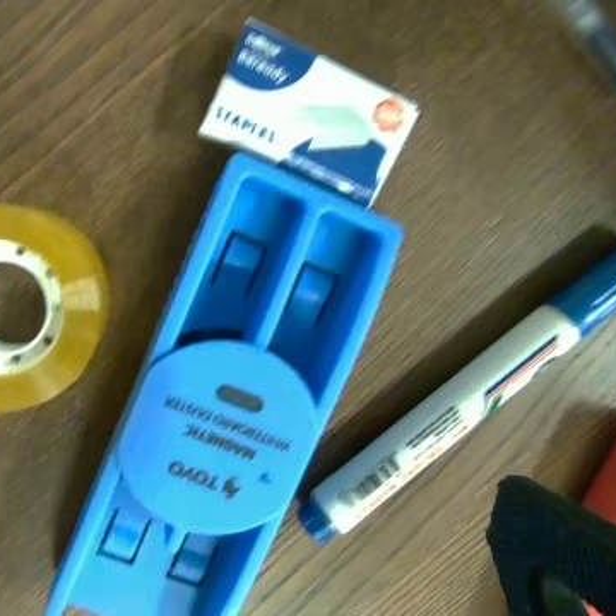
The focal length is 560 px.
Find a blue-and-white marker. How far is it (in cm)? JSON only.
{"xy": [368, 479], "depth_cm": 16.6}
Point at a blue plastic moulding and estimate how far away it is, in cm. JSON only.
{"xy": [291, 254], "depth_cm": 14.9}
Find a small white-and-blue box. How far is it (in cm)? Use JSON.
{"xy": [300, 112], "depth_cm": 14.7}
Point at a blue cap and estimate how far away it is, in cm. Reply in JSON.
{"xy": [589, 302], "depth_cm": 16.5}
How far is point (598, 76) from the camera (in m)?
0.169
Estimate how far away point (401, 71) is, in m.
0.164
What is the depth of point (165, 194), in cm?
16.4
